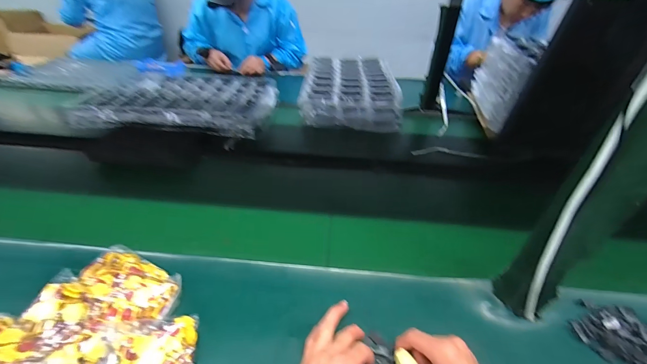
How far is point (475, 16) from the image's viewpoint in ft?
3.97

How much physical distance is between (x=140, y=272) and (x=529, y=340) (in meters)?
0.56

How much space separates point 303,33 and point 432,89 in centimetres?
88.5

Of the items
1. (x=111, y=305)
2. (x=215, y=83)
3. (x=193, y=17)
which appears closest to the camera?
(x=111, y=305)

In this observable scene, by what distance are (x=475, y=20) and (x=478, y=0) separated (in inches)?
2.91

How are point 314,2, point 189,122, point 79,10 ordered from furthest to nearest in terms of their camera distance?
point 79,10
point 314,2
point 189,122

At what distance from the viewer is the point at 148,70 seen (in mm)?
1015

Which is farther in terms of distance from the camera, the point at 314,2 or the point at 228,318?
the point at 314,2

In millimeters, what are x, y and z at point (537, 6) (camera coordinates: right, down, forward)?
(779, -638, 1056)

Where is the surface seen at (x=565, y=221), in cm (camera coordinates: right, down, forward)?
(26.8, 4.4, 32.0)

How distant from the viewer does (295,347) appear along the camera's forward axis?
1.242 ft

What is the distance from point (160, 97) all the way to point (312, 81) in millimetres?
449

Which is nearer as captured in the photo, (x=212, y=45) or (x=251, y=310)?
(x=251, y=310)

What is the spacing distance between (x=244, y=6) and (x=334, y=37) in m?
0.49

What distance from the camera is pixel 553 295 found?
15.04 inches

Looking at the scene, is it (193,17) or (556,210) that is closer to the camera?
(556,210)

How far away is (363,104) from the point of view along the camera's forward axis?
0.84 m

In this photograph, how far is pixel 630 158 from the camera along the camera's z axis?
0.874 ft

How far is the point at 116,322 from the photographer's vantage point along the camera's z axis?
1.217 ft

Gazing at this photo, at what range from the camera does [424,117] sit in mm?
1033

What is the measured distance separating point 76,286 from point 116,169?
0.38 meters

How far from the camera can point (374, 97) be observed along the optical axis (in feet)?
2.76

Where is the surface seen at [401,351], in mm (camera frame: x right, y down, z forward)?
(95, 207, 354)
